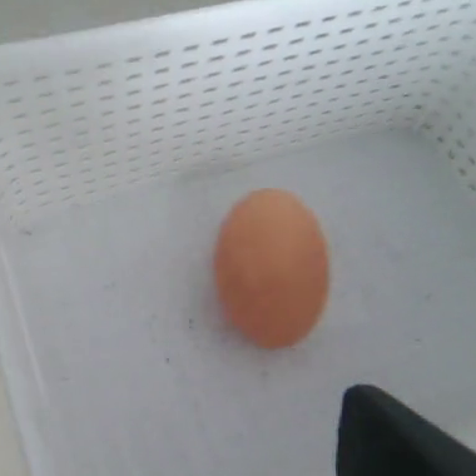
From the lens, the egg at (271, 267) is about 21.8 cm away.
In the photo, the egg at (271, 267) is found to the right of the gripper.
